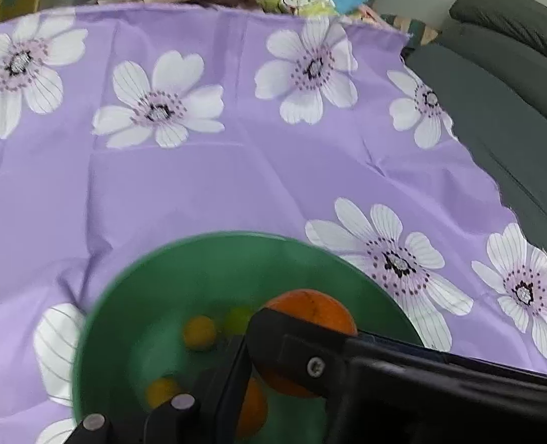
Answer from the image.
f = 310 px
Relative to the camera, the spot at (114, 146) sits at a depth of 397 millimeters.
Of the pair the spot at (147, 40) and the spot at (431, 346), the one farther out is the spot at (147, 40).
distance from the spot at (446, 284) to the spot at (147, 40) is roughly 623 millimeters
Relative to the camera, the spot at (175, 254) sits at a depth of 193 millimeters.
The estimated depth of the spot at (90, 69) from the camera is 411 millimeters.
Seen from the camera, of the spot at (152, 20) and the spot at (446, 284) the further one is the spot at (152, 20).
